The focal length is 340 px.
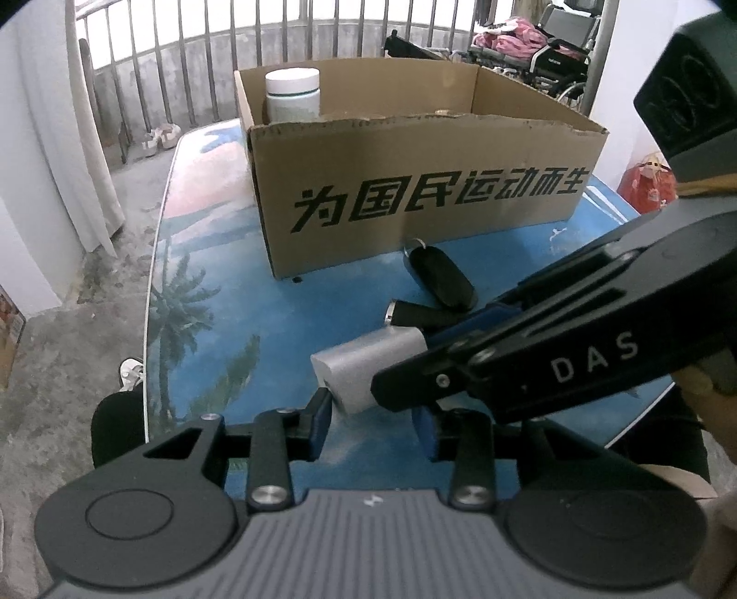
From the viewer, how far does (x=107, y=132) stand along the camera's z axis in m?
1.48

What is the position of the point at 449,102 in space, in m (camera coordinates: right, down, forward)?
(0.106, -0.284, 0.388)

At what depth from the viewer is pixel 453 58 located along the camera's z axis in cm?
139.9

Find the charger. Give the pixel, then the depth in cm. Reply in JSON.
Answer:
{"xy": [363, 368], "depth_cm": 14.8}

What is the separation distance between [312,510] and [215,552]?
20mm

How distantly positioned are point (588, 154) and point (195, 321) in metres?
0.35

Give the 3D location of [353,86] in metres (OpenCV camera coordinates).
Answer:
(-0.019, -0.265, 0.334)

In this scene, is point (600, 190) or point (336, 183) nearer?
point (336, 183)

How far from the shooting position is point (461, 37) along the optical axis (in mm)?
1680

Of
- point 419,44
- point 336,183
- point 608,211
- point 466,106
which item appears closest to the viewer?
point 336,183

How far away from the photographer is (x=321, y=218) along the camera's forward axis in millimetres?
209

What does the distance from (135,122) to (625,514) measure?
2484 mm

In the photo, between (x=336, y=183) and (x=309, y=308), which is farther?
(x=309, y=308)

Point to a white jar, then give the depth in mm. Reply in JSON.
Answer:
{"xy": [293, 94], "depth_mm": 261}

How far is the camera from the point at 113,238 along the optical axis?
1005 millimetres

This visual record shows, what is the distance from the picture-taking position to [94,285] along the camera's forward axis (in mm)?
855

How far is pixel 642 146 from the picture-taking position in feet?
3.03

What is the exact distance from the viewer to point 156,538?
0.04m

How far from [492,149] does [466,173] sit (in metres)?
0.03
